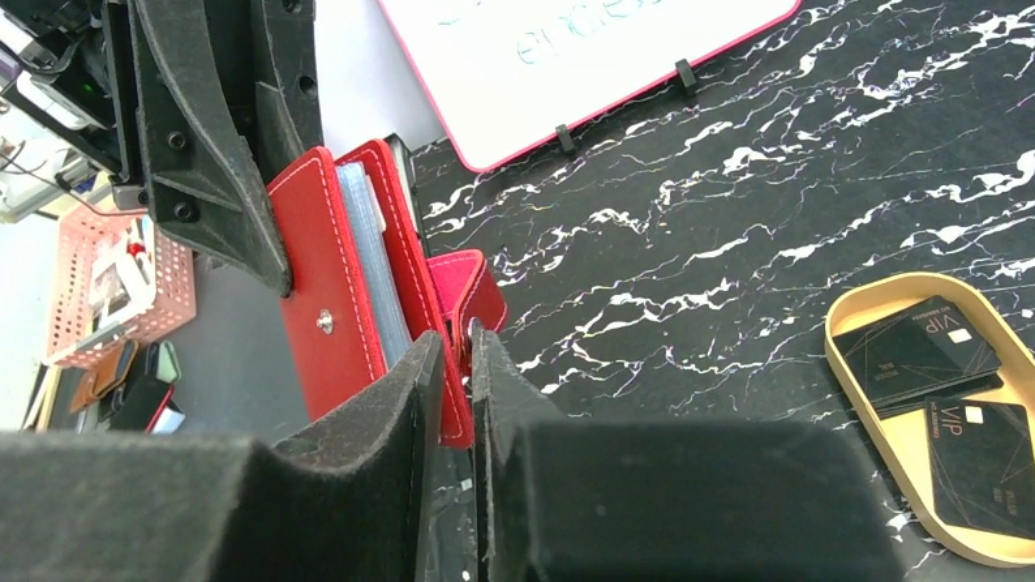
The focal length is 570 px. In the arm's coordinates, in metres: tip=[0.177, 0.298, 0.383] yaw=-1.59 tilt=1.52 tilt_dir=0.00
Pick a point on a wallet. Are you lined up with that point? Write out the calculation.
Wallet: pixel (447, 289)
Going straight down, the gripper lands at: (674, 564)
Offset right in the image ≈ -0.012 m
Offset up in the image ≈ 0.031 m
Image right, in the arm's axes = (cos(yaw), sin(yaw)) = (cos(-1.59), sin(-1.59)) = (-0.019, -1.000)
Image up, in the arm's axes = (-sin(yaw), cos(yaw)) = (1.000, -0.019)
Move = offset right * image right + offset up * image up = -0.012 * (-0.019, -1.000) + 0.031 * (1.000, -0.019) = (0.031, 0.011) m
Goal = tip + move = (0.177, 0.298) + (0.031, 0.011) = (0.208, 0.309) m
Distance to move = sqrt(0.031^2 + 0.011^2) = 0.033 m
Lined up (within 0.02 m)? 0.033 >= 0.02, so no
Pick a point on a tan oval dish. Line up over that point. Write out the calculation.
Tan oval dish: pixel (864, 304)
Going straight down, the gripper lands at: (674, 564)
Offset right in the image ≈ 0.182 m
Offset up in the image ≈ 0.160 m
Image right, in the arm's axes = (cos(yaw), sin(yaw)) = (cos(-1.59), sin(-1.59)) = (-0.019, -1.000)
Image up, in the arm's axes = (-sin(yaw), cos(yaw)) = (1.000, -0.019)
Move = offset right * image right + offset up * image up = 0.182 * (-0.019, -1.000) + 0.160 * (1.000, -0.019) = (0.157, -0.185) m
Goal = tip + move = (0.177, 0.298) + (0.157, -0.185) = (0.334, 0.113) m
Distance to move = sqrt(0.157^2 + (-0.185)^2) = 0.243 m
Lined up already (within 0.02 m)? 0.243 >= 0.02, so no
